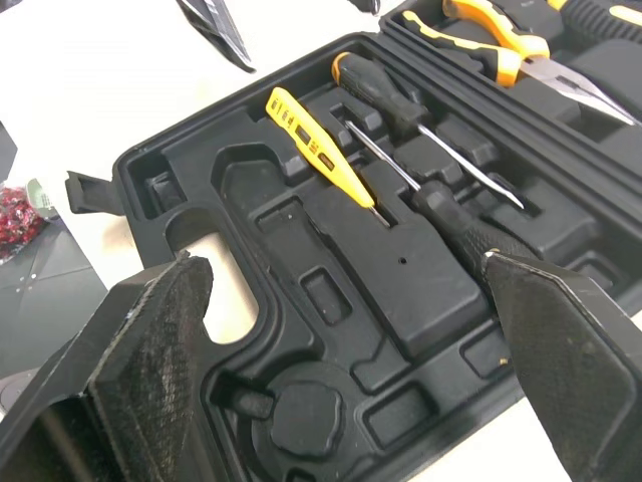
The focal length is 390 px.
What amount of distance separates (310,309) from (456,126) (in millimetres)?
120

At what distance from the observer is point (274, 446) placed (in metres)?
0.139

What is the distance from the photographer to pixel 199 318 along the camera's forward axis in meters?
0.094

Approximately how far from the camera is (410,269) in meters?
0.159

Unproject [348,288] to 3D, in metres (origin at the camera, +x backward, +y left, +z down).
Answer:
(-0.170, -0.011, 0.020)

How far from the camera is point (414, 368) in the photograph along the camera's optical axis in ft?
0.473

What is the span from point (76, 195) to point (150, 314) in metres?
0.170

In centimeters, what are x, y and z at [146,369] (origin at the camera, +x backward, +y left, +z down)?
(-6.2, 2.8, 2.0)

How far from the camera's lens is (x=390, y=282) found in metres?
0.157

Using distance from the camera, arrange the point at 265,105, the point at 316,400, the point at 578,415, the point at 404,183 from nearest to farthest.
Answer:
the point at 578,415 < the point at 316,400 < the point at 404,183 < the point at 265,105

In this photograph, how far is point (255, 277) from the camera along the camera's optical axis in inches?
6.89

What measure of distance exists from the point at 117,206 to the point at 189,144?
0.183 ft

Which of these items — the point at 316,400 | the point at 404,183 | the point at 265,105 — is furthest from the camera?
the point at 265,105

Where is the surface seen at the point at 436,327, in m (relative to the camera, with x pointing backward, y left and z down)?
(-0.144, -0.042, 0.031)

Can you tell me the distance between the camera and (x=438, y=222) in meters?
0.174

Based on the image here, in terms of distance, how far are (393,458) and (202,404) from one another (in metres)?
0.069

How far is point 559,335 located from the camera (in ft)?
0.230

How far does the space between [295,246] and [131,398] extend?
0.132 metres

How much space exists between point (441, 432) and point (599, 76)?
0.617ft

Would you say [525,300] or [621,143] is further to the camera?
[621,143]

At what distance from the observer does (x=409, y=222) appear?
17.4cm

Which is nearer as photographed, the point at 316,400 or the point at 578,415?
the point at 578,415

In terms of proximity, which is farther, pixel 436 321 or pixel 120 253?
pixel 120 253
